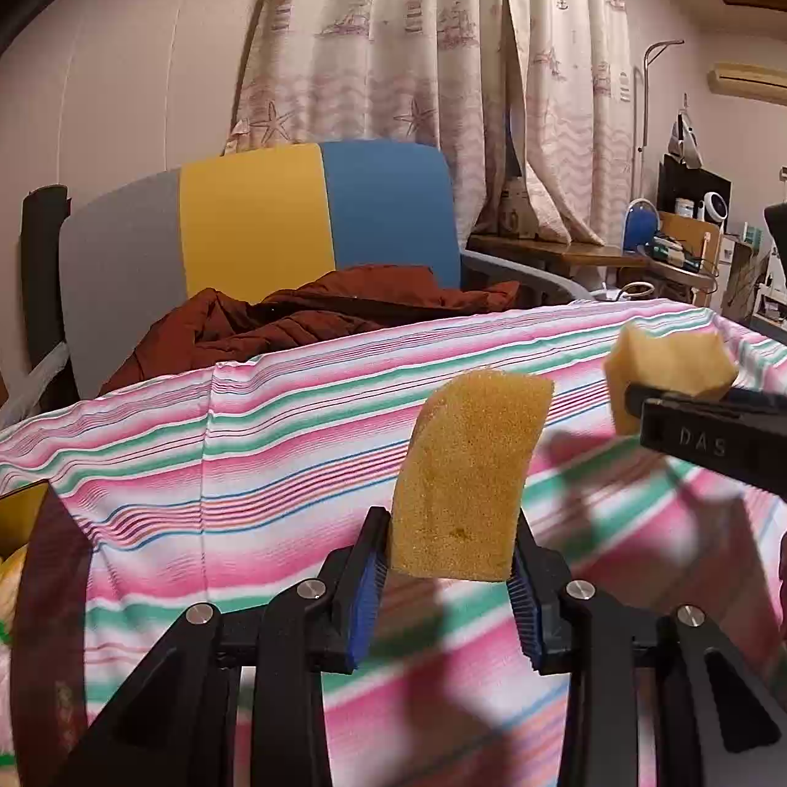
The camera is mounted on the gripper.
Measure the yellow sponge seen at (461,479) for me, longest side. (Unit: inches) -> 2.4 in
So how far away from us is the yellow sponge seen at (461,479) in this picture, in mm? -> 97 mm
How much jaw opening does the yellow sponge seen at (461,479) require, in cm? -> 3.2 cm
